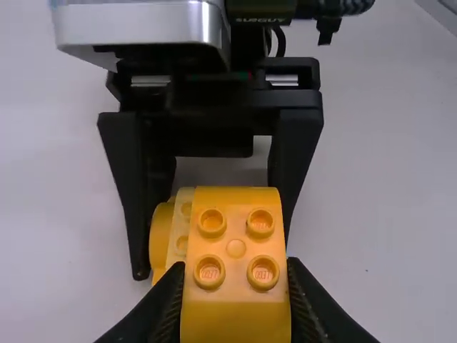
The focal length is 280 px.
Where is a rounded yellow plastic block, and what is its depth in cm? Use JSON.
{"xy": [235, 294], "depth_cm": 8.3}
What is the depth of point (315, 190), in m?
0.183
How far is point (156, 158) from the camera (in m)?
0.140
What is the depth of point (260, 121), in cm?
13.0
